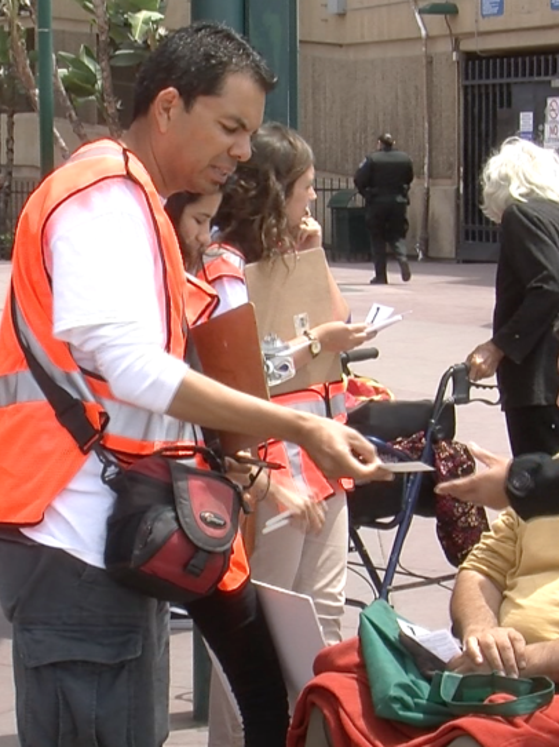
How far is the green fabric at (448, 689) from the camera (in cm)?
310.7
